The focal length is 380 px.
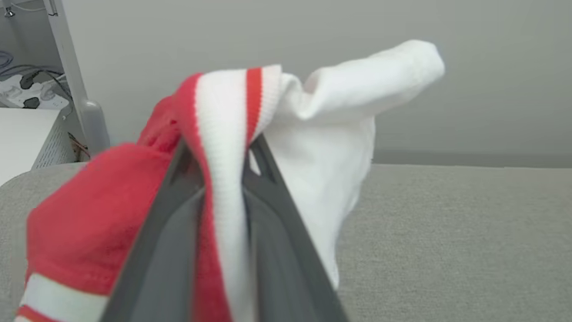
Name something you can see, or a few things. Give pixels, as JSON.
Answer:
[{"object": "white sleeve", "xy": [355, 100]}]

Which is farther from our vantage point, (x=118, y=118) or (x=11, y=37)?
(x=11, y=37)

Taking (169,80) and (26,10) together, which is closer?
(169,80)

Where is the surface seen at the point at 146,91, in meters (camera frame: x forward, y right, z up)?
(0.627, -0.244, 0.121)

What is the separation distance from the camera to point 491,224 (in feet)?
1.502

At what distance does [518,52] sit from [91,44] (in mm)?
650

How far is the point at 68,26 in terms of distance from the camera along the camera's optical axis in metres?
0.514

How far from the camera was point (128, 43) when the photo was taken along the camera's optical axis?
54.6 cm

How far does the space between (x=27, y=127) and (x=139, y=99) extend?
26.1 cm

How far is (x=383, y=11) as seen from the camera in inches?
21.02

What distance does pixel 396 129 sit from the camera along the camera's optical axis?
720 millimetres

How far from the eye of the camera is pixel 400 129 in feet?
2.364

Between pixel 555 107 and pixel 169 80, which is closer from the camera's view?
pixel 169 80

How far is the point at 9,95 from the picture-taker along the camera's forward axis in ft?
2.889

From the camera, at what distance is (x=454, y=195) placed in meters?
0.483

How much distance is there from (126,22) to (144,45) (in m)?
0.046

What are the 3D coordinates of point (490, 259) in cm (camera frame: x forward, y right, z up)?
(42.3, 19.4, -9.2)

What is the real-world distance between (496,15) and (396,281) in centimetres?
39.6
